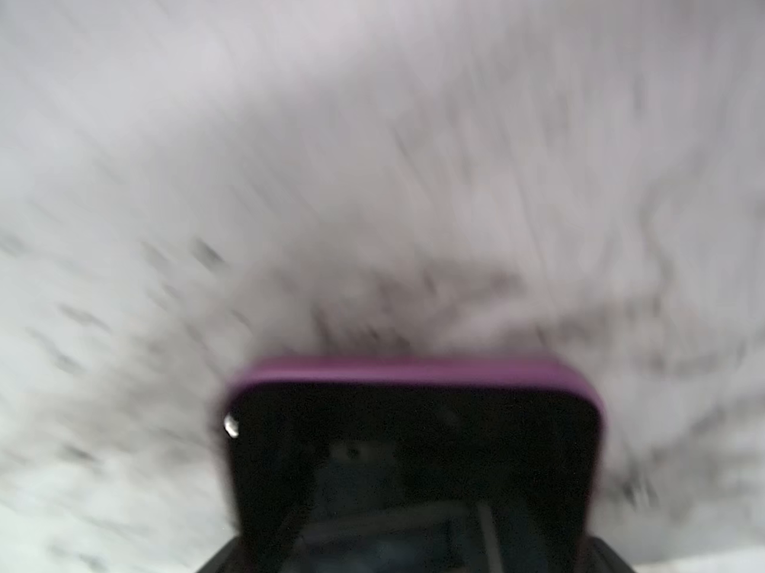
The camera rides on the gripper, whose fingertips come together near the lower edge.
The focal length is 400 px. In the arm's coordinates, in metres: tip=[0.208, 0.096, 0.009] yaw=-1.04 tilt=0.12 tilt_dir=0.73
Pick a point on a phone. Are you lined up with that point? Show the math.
Phone: pixel (413, 463)
Going straight down, the gripper lands at: (412, 564)
Offset right in the picture ≈ 0.000 m
Offset up in the picture ≈ 0.029 m
Picture right, in the arm's axes = (cos(yaw), sin(yaw)) = (cos(-1.04), sin(-1.04)) = (0.506, -0.862)
Picture up, in the arm's axes = (-sin(yaw), cos(yaw)) = (0.862, 0.506)
Move = offset right × picture right + offset up × picture up = 0.000 × (0.506, -0.862) + 0.029 × (0.862, 0.506) = (0.025, 0.015) m
New position = tip + move = (0.208, 0.096) + (0.025, 0.015) = (0.233, 0.111) m
Distance to move = √(0.025² + 0.015²) = 0.029 m
Lined up (within 0.02 m)? 0.029 ≥ 0.02, so no
